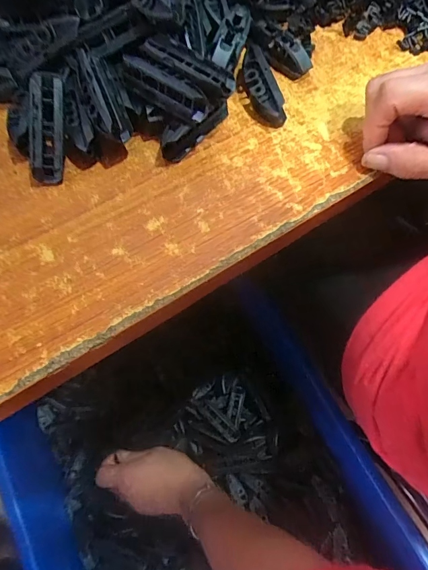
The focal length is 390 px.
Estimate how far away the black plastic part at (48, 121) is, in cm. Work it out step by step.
Edge pixels: (46, 72), (46, 185)
Actual span ≈ 7.9 cm
Span in pixels = 185 − 72 = 113 px
Distance = focal length × actual span / span in pixels = 390 × 7.9 / 113 = 27.3 cm
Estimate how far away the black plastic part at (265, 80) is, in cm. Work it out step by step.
Edge pixels: (246, 46), (282, 126)
Actual span ≈ 6.9 cm
Span in pixels = √((282 − 246)² + (126 − 46)²) = 88 px
Distance = focal length × actual span / span in pixels = 390 × 6.9 / 88 = 30.6 cm
